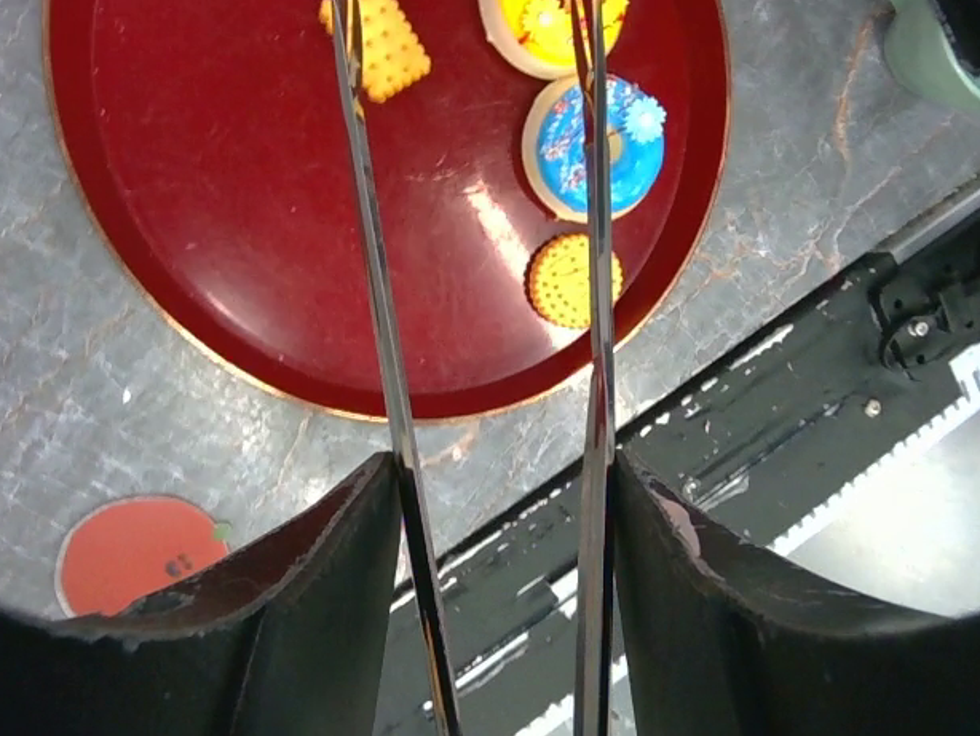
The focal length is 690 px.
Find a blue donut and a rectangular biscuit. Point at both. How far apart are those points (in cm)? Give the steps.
Blue donut: at (637, 162), depth ≈ 32.6 cm
Rectangular biscuit: at (387, 51), depth ≈ 31.0 cm
Offset across the image ≈ 12.4 cm
Depth offset = 32.6 − 31.0 = 1.6 cm
Distance = √(offset across the image² + depth offset²) = √(12.4² + 1.6²) = 12.5 cm
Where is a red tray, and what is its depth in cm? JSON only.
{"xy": [192, 237], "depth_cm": 31.3}
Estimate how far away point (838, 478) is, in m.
0.427
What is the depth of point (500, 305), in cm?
35.4
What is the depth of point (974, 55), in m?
0.321
